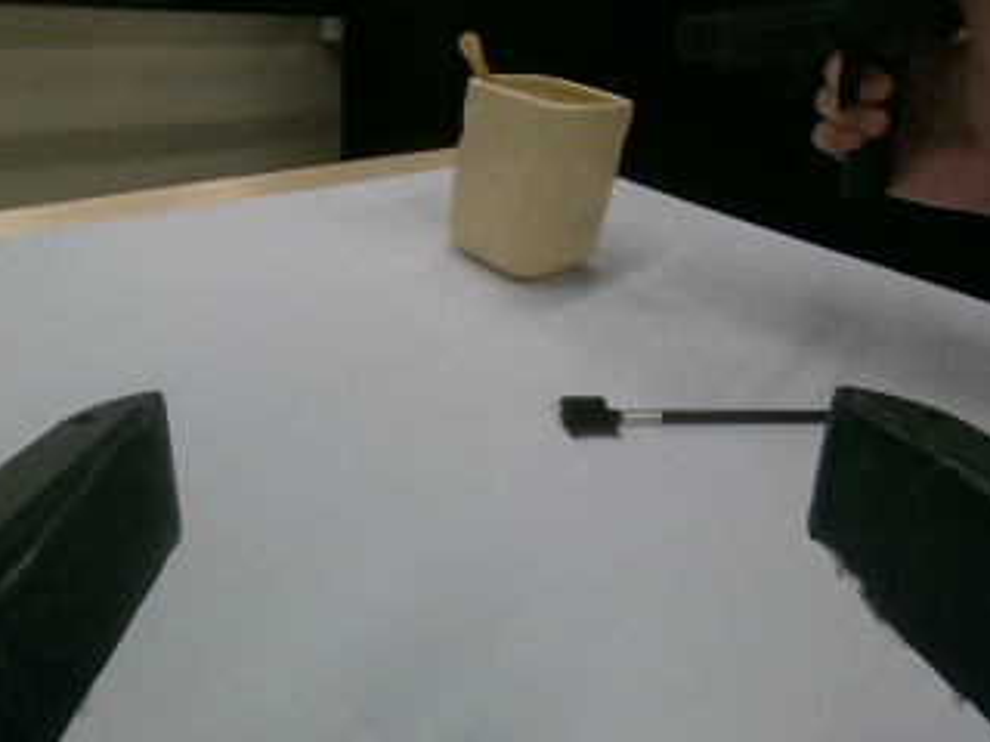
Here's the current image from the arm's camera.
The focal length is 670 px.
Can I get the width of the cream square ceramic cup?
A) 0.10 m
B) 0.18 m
A
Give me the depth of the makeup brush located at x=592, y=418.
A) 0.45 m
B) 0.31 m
B
